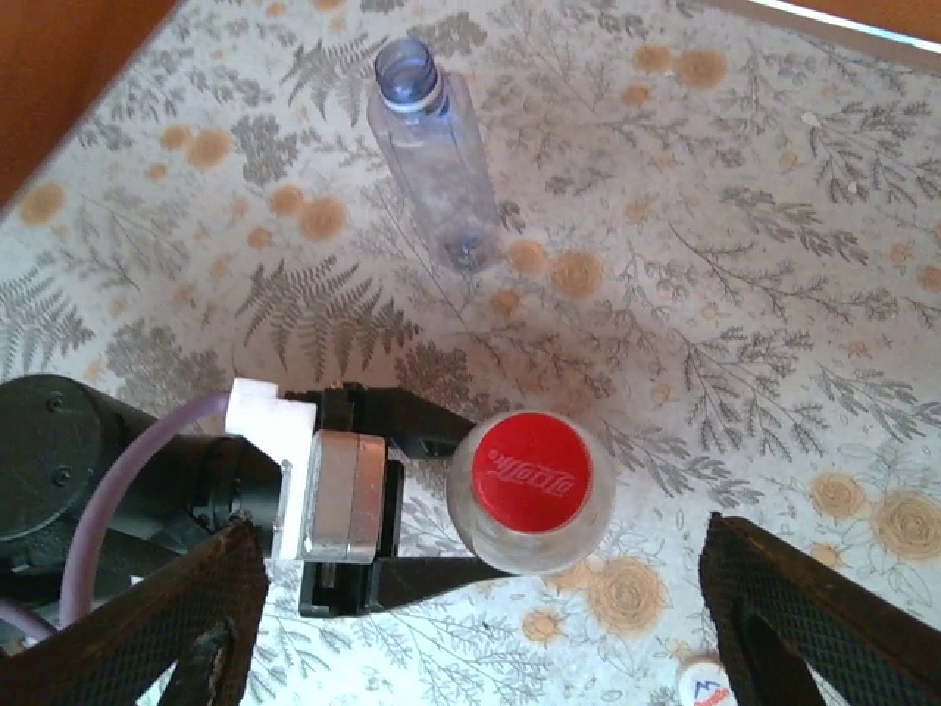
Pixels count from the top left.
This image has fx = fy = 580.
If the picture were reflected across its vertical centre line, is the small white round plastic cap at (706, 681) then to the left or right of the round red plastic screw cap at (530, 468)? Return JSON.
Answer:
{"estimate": "left"}
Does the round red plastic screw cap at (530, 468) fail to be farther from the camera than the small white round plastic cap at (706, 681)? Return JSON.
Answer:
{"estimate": "yes"}
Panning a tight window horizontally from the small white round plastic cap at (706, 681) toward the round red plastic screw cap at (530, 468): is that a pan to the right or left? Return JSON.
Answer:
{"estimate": "left"}
